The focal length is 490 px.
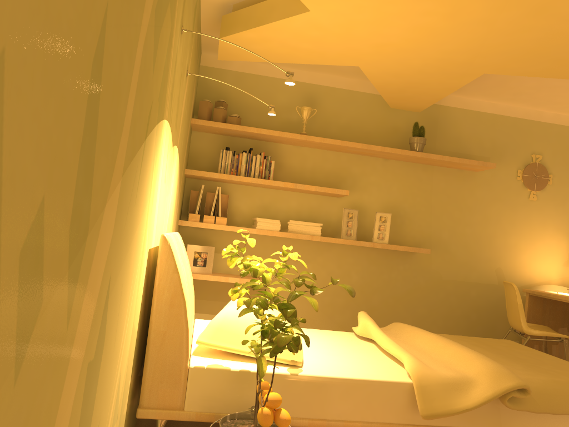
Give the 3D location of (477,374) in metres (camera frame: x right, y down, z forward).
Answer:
(0.84, 0.70, 2.16)

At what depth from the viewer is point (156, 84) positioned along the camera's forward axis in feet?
5.15

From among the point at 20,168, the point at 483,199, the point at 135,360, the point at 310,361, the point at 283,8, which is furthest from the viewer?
the point at 483,199

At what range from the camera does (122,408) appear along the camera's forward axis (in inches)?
67.6

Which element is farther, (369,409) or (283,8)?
(283,8)

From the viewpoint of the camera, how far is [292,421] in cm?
201

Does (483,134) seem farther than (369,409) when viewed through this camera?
Yes

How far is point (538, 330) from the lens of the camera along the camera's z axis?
376 centimetres

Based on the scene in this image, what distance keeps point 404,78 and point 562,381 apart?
2178mm

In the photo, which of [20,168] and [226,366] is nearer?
[20,168]

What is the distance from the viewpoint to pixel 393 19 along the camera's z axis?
263 cm

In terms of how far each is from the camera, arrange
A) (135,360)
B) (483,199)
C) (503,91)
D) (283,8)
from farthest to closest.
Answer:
(483,199)
(503,91)
(283,8)
(135,360)

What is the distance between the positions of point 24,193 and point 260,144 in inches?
146

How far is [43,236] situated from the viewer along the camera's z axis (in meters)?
0.65

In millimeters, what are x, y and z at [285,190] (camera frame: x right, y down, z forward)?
(7, -194, 4254)

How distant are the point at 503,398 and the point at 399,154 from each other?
2.46 m

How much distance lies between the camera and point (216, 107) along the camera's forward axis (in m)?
4.06

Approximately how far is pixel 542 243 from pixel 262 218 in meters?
2.70

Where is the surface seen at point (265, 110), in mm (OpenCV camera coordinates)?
(-161, -889, 4249)

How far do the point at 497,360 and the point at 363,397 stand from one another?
94 centimetres

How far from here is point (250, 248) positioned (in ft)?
13.8

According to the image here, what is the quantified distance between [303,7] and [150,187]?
1.51 metres

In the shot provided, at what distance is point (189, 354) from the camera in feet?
6.46
